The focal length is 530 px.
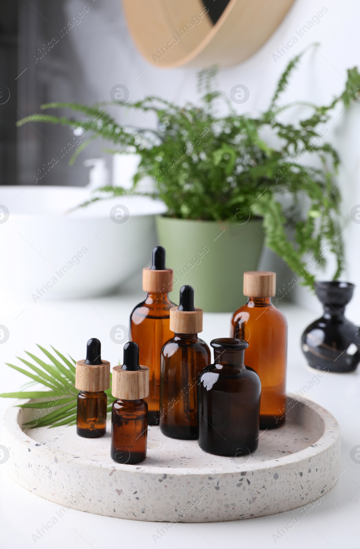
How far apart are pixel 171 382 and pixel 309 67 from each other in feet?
2.73

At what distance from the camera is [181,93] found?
164 centimetres

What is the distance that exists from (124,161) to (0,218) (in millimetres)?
670

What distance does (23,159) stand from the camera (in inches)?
102

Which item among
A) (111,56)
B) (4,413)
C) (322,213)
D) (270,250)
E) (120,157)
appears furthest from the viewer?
(111,56)

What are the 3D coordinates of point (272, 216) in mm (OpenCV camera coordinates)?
(167, -105, 950)

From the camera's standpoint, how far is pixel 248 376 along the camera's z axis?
430mm

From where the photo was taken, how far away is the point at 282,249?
0.94m

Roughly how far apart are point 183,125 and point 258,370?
673 mm

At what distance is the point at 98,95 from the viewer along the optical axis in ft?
7.20

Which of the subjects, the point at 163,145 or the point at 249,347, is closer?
the point at 249,347

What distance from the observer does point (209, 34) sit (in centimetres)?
125

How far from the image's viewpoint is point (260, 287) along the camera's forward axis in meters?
0.50

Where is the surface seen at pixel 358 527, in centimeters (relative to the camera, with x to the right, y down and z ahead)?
(13, 19, 40)

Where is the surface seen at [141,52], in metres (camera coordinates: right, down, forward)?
(-0.12, -0.67, 1.58)

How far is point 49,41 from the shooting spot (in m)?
2.57

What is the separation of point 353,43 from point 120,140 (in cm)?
46

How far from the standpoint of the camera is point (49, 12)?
258cm

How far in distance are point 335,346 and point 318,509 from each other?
0.40m

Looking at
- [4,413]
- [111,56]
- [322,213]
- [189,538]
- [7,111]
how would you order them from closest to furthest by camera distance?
[189,538] < [4,413] < [322,213] < [111,56] < [7,111]

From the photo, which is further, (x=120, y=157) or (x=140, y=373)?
(x=120, y=157)

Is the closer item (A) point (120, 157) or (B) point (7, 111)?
(A) point (120, 157)

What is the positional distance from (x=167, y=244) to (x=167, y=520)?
0.75 m
